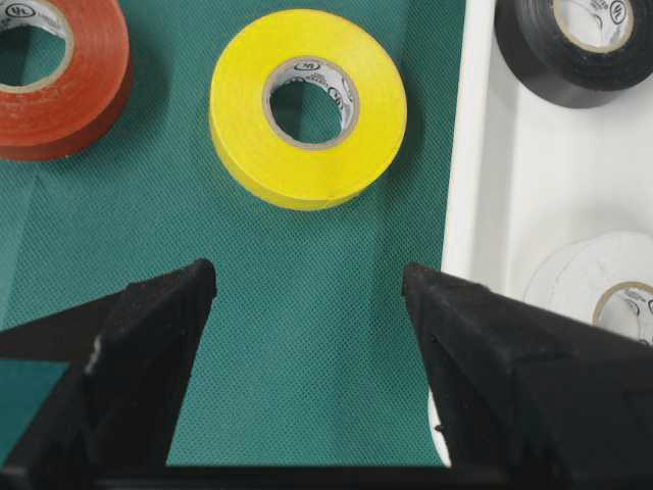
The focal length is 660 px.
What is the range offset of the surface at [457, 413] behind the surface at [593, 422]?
The surface at [457, 413] sits 4.4cm further back.
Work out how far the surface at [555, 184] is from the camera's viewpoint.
It's 28.2cm away.
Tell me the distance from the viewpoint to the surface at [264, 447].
About 23.9cm.
